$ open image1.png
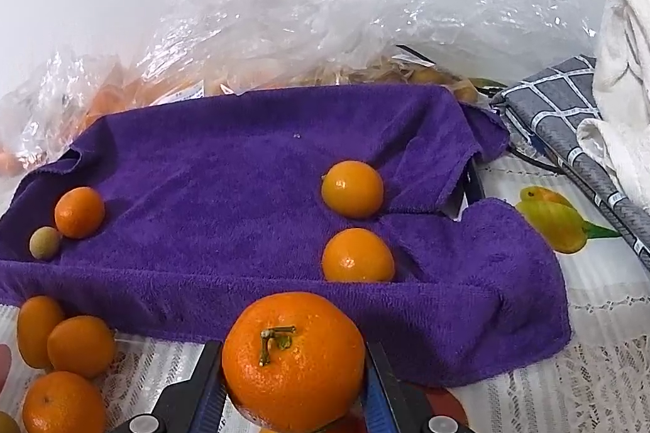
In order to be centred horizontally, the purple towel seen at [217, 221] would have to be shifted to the right.
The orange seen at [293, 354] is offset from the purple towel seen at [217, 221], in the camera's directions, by 1.9 inches to the right, 1.8 inches down and 5.7 inches back.
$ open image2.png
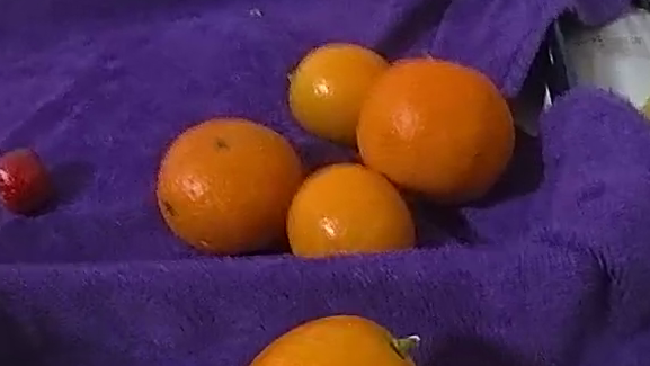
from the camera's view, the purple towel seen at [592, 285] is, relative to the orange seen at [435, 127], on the right.
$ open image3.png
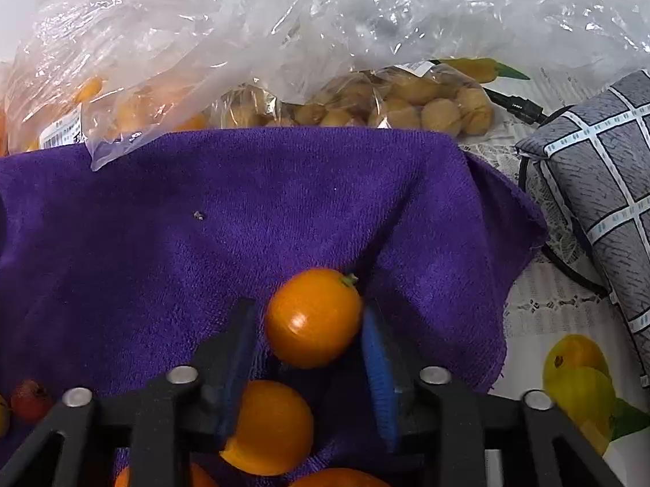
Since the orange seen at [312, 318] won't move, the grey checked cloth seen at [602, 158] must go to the left in the image to meet it.
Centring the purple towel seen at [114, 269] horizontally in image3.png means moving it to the right.
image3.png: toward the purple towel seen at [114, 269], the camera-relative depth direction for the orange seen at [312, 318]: farther
